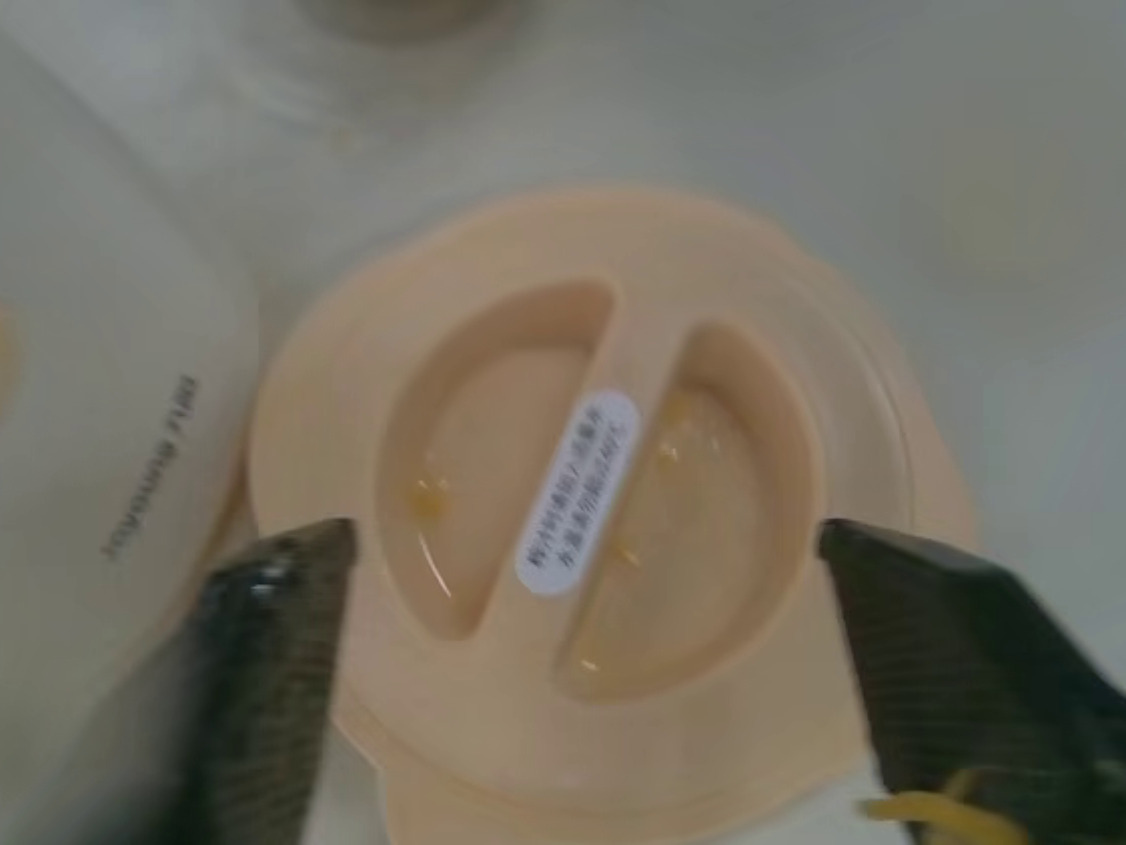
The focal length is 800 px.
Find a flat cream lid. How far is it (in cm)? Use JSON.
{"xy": [596, 519], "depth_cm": 14.2}
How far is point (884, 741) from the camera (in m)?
0.09
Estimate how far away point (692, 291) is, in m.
0.16
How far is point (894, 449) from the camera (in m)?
0.15
